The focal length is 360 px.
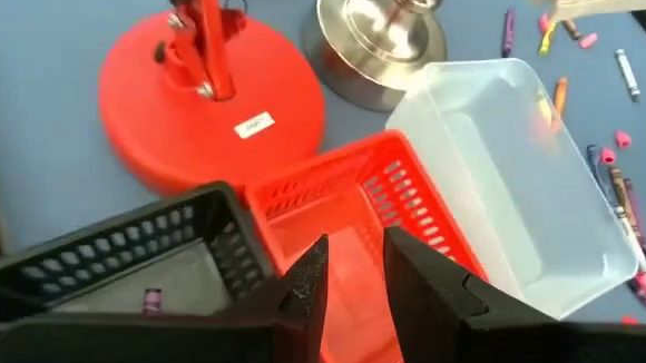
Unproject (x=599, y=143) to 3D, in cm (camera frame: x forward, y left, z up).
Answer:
(42.2, -32.1, 4.4)

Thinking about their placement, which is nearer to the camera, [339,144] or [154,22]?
[154,22]

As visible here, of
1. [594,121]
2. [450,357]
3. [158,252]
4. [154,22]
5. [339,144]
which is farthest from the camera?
[594,121]

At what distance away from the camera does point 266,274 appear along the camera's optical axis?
17.4 cm

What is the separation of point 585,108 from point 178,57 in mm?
464

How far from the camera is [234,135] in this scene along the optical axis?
221 mm

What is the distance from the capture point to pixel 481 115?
0.343 m

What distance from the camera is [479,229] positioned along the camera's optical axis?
22.7 cm

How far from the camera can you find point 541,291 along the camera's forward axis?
0.924 feet

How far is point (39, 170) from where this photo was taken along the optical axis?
19.9 cm

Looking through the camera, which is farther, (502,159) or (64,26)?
(502,159)

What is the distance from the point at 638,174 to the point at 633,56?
222mm

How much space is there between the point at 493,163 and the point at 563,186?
6.1 centimetres

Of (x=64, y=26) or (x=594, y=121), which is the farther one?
(x=594, y=121)

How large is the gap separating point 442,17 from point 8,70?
391 mm

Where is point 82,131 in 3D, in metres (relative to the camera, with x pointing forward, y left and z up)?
(0.216, 0.147, 0.030)

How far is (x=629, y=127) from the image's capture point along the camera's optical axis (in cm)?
45.9

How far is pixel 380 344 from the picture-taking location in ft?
0.776

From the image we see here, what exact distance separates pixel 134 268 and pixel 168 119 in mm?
88

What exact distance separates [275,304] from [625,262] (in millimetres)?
310

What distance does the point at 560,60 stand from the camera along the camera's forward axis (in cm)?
45.7

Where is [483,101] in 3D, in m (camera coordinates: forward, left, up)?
(0.335, -0.148, 0.073)

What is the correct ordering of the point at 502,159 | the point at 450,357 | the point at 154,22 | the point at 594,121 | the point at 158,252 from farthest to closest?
1. the point at 594,121
2. the point at 502,159
3. the point at 154,22
4. the point at 158,252
5. the point at 450,357
